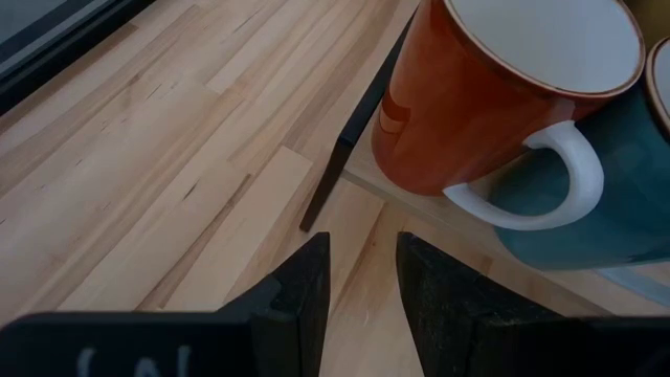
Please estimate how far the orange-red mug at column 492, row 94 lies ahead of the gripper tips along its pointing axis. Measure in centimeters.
3.4 cm.
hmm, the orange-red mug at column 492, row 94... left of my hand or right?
Right.
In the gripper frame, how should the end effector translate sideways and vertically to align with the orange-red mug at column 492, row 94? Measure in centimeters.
Right by 4.8 cm / up by 4.6 cm.
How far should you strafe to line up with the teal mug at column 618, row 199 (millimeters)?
Right by 108 mm.
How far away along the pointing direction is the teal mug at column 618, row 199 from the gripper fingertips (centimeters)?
3.5 cm.
